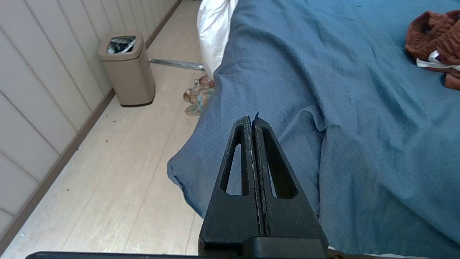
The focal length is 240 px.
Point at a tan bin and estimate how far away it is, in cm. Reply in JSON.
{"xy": [127, 65], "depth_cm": 98.6}
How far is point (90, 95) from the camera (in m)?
1.040
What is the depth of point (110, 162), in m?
0.950
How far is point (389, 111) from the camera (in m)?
0.351
